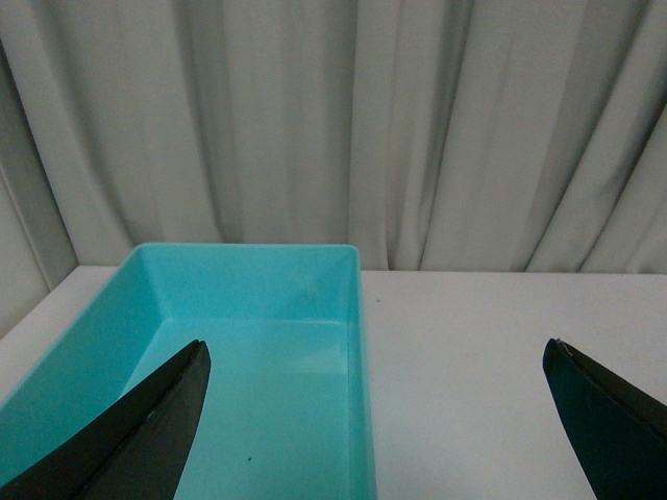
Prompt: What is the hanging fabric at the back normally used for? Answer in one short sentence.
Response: It is normally used to screen off an area or block light.

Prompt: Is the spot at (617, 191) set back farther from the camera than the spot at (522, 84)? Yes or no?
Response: yes

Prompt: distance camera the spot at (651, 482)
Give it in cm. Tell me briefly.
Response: Maybe 7.2 cm.

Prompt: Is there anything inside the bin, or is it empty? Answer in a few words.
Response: It looks empty.

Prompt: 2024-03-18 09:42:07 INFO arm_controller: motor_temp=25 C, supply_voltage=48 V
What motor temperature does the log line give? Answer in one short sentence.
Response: The log gives a motor temperature of 25 C.

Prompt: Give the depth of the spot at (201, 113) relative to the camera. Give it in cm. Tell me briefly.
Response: Estimated at 47.3 cm.

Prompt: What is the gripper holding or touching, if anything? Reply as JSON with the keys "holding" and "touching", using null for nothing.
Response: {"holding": null, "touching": null}

